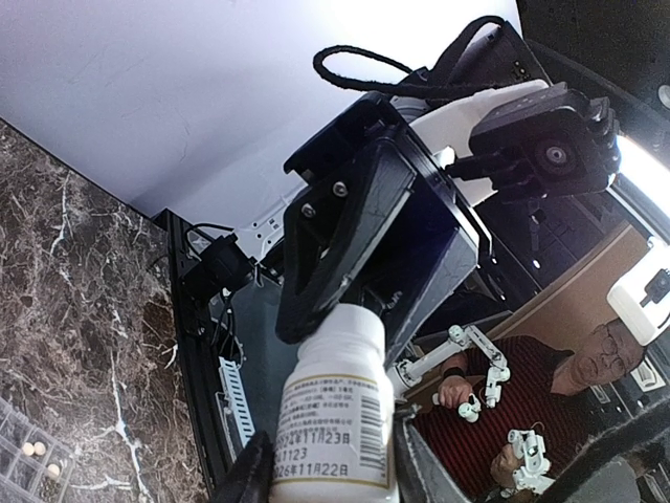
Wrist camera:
Find the depth of the spot at (x=571, y=332).
1. 403.4 cm
2. 202.6 cm
3. 1599.1 cm
4. 803.2 cm
2.
Of the spot at (x=243, y=409) and the spot at (x=626, y=244), which sits deeper in the scene?
1. the spot at (x=626, y=244)
2. the spot at (x=243, y=409)
1.
Depth-wise, which is further back, the spot at (x=151, y=90) or the spot at (x=336, y=359)?
1. the spot at (x=336, y=359)
2. the spot at (x=151, y=90)
2.
If you measured straight from the spot at (x=186, y=23) to the spot at (x=626, y=244) with a ruler, what would you get?
1. 45.0 cm
2. 296.1 cm
3. 158.0 cm
4. 84.3 cm
2.
What's the depth to the spot at (x=186, y=23)?
1. 48.0 cm
2. 102.9 cm
1.
